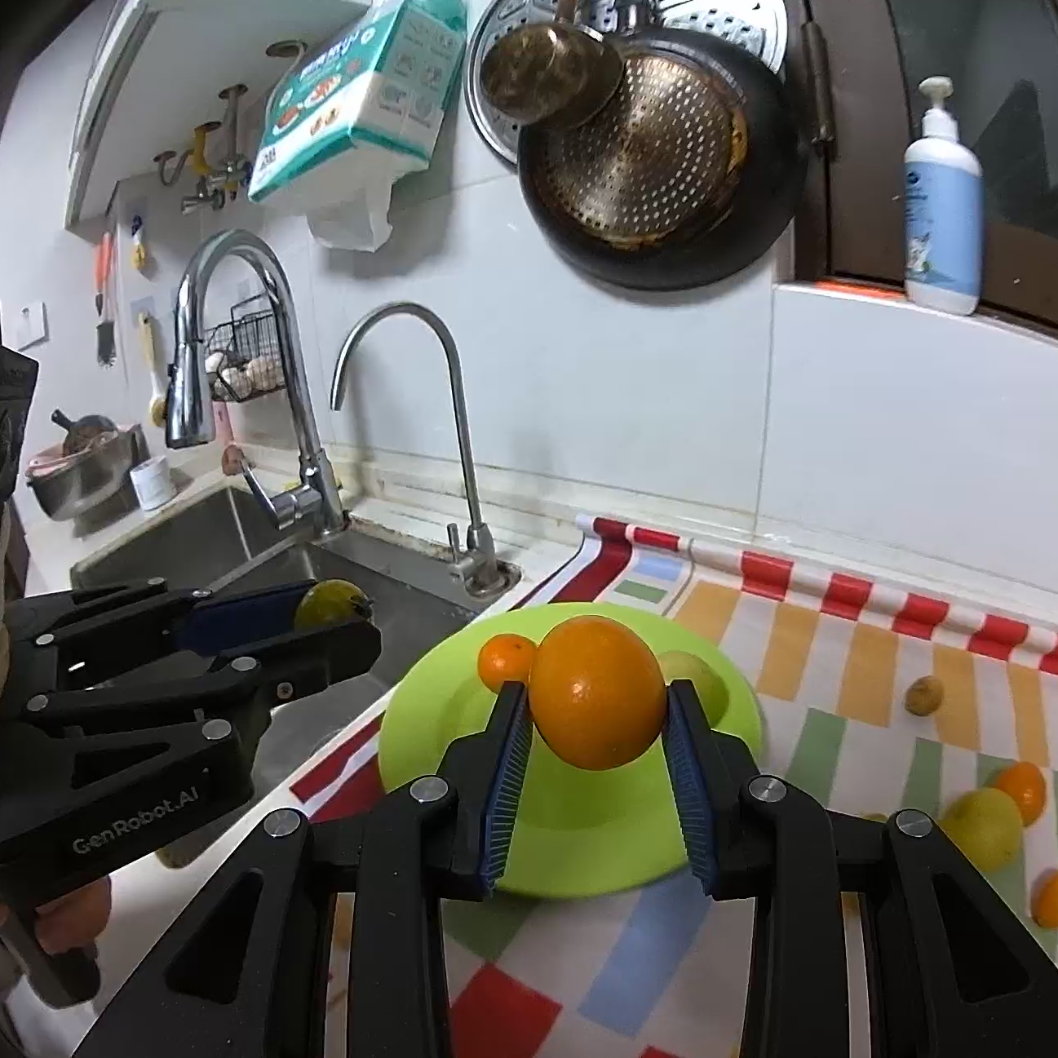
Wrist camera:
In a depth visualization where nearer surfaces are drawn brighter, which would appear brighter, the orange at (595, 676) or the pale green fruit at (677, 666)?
the orange

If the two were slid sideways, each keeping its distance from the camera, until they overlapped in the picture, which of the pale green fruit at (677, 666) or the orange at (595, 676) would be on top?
the orange

